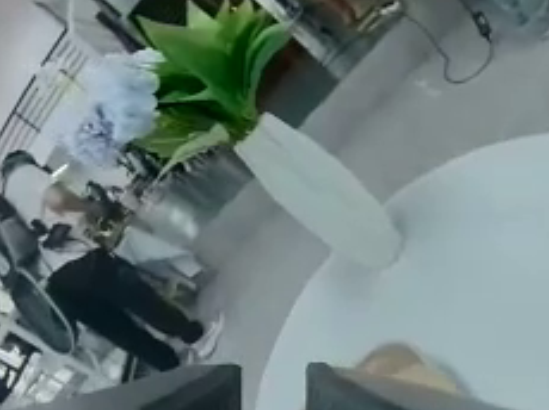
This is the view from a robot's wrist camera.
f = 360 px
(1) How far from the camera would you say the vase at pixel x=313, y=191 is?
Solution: About 340 mm
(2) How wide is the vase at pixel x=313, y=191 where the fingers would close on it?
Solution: About 70 mm
